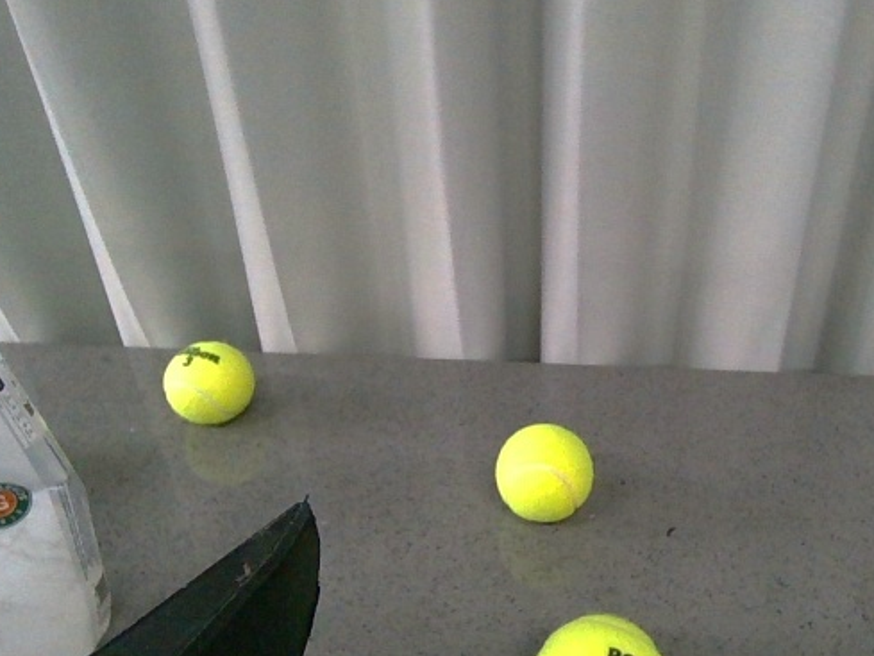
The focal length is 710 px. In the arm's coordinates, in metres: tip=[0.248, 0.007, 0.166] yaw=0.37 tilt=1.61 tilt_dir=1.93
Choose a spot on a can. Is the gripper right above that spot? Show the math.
Can: pixel (25, 537)
Spot straight below the gripper: below the image
Gap right in the image ~ -0.260 m
Gap up in the image ~ 0.181 m
Image right, in the arm's axes = (cos(yaw), sin(yaw)) = (cos(0.37), sin(0.37)) = (0.932, 0.362)
Image up, in the arm's axes = (-sin(yaw), cos(yaw)) = (-0.362, 0.932)
Move = gap right * image right + gap up * image up = -0.260 * (0.932, 0.362) + 0.181 * (-0.362, 0.932) = (-0.308, 0.075) m
Target = tip + move = (0.248, 0.007) + (-0.308, 0.075) = (-0.060, 0.082) m
Distance to move = sqrt((-0.308)**2 + 0.075**2) = 0.317 m
Lined up (within 0.02 m)? 0.317 >= 0.02, so no
